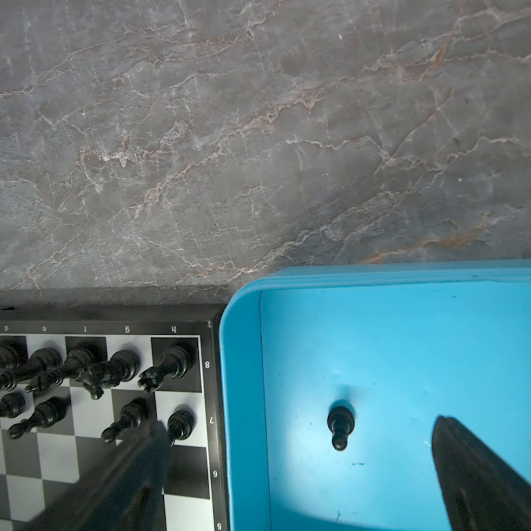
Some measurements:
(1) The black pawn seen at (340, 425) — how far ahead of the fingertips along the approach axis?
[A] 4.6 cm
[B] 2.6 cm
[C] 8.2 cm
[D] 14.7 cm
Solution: [A] 4.6 cm
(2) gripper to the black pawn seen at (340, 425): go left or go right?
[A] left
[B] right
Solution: [B] right
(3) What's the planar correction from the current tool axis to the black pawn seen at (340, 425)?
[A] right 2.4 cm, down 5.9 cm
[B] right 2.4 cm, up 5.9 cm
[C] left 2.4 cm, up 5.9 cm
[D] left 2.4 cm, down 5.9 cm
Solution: [A] right 2.4 cm, down 5.9 cm
